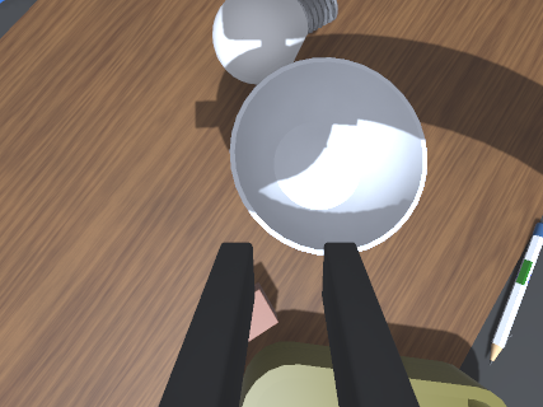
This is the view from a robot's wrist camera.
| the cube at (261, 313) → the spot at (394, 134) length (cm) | 15.2 |
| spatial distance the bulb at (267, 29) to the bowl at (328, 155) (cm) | 9.7 |
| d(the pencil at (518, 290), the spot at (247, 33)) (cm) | 27.0 |
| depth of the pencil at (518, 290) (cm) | 23.5 |
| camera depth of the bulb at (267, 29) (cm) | 18.4 |
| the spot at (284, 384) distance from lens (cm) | 22.5 |
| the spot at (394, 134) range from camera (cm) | 21.6 |
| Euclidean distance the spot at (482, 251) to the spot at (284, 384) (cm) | 18.3 |
